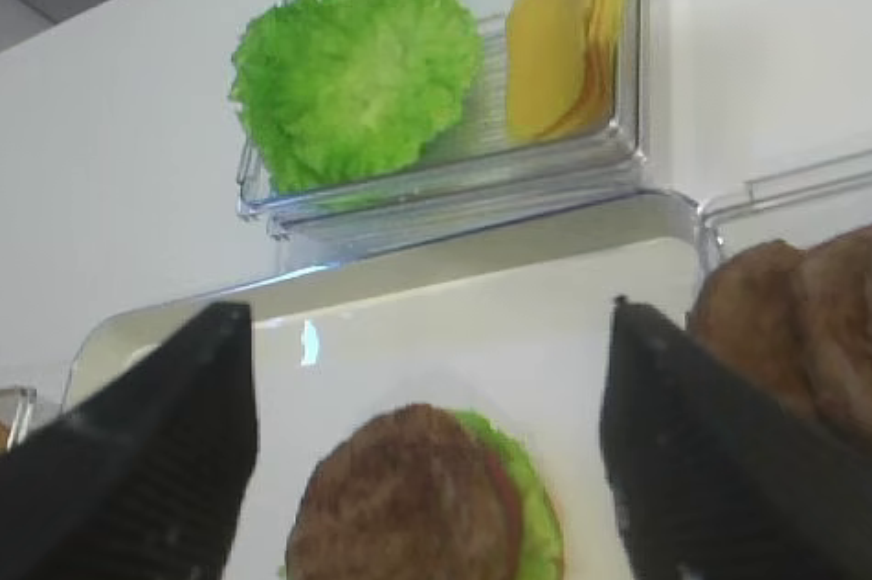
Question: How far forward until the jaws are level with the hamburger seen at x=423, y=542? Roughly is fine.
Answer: 0.15 metres

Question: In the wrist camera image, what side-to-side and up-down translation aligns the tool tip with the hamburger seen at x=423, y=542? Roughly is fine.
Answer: left: 0.00 metres and down: 0.17 metres

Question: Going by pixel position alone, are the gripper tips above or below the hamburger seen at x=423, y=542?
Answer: above

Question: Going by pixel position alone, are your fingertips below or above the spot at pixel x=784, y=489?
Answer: above

